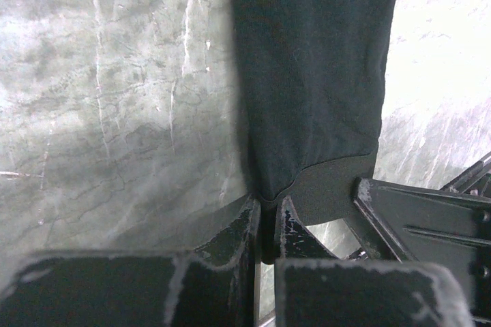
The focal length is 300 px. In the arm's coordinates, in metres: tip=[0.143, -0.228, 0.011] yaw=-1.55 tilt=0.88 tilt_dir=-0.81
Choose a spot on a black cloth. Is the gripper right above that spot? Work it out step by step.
Black cloth: pixel (311, 43)
Going straight down, the gripper lands at: (261, 194)
Error right in the picture ≈ 0.028 m
Error up in the picture ≈ 0.075 m
Picture right, in the arm's axes = (cos(yaw), sin(yaw)) = (cos(-1.55), sin(-1.55)) = (0.021, -1.000)
Picture up, in the arm's axes = (-sin(yaw), cos(yaw)) = (1.000, 0.021)
Move = error right × picture right + error up × picture up = 0.028 × (0.021, -1.000) + 0.075 × (1.000, 0.021) = (0.076, -0.026) m
Target = tip + move = (0.143, -0.228) + (0.076, -0.026) = (0.219, -0.254) m
Length of the move = √(0.076² + (-0.026)²) = 0.080 m
Lined up (within 0.02 m)? 0.080 ≥ 0.02, so no
